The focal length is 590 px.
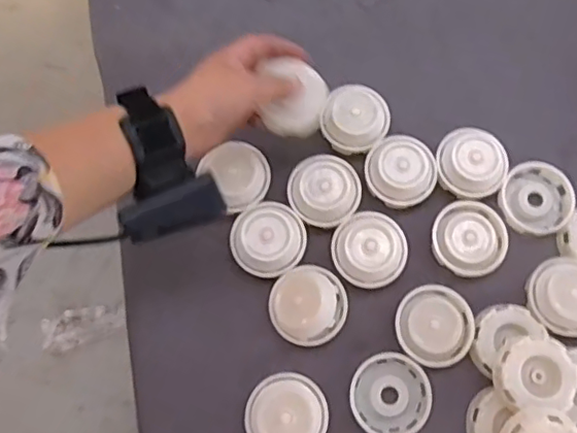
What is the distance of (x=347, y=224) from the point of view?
53.1 cm

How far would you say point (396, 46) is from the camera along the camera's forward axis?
62.1cm

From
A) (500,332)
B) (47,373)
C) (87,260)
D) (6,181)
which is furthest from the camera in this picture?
(87,260)

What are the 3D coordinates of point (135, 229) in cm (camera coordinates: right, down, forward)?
(-11.1, 0.9, 43.3)

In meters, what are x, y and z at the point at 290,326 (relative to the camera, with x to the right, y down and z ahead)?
(0.002, 0.093, 0.502)

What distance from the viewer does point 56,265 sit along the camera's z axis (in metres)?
1.671

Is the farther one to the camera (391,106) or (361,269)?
(391,106)

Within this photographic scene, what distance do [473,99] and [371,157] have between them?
0.150 metres

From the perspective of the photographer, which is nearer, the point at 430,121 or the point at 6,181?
the point at 6,181

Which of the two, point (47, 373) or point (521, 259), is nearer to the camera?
point (521, 259)

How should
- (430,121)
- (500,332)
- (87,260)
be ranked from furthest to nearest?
(87,260), (430,121), (500,332)

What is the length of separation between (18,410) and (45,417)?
0.061 m

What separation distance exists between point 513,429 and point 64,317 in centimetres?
126.6

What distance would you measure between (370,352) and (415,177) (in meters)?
0.161

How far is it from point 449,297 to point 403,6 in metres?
0.331

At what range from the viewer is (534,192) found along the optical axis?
54.4 cm

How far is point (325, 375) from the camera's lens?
0.513 m

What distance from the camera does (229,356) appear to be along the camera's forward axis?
0.525 meters

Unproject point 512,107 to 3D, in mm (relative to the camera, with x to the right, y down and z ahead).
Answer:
(238, -116, 605)

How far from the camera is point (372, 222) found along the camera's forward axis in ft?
1.700

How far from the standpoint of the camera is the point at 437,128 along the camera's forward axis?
0.592 m

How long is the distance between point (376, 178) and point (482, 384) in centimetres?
20.3

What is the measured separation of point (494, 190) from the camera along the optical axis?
1.772 ft
